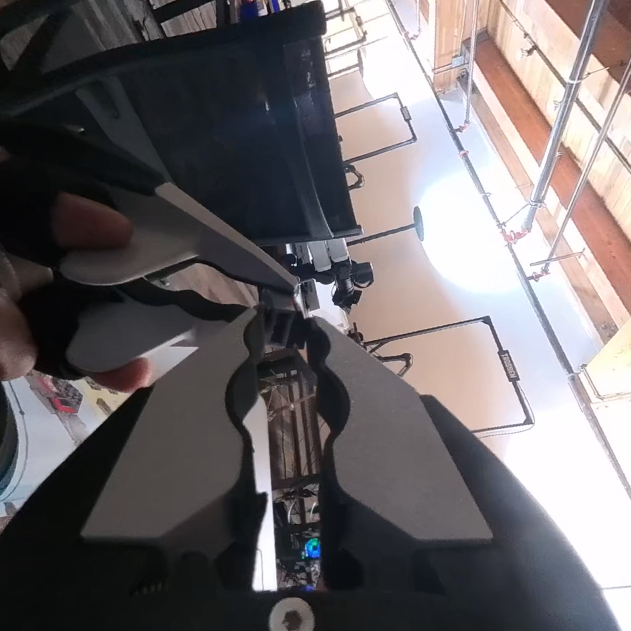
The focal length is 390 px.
I'd like to know the distance between the spot at (616, 249) and the spot at (539, 118).
(a) 6.0 feet
(b) 10.8 feet
(c) 19.4 feet
(d) 3.4 feet
(a) 6.0 feet
Which one is less deep in the scene, the spot at (75, 544) or the spot at (401, 140)?
(a) the spot at (401, 140)
(b) the spot at (75, 544)
(b) the spot at (75, 544)
Camera distance of the spot at (616, 249)?
(a) 18.7 feet
(b) 5.4 feet
(c) 8.1 feet
(d) 12.3 feet
(d) 12.3 feet
The spot at (570, 343) or the spot at (539, 118): which one is farther away from the camera?
(a) the spot at (570, 343)
(b) the spot at (539, 118)
(b) the spot at (539, 118)
What's the distance to the spot at (168, 13) from the camera position?
(a) 10.0 feet
(b) 6.5 feet
(a) 10.0 feet
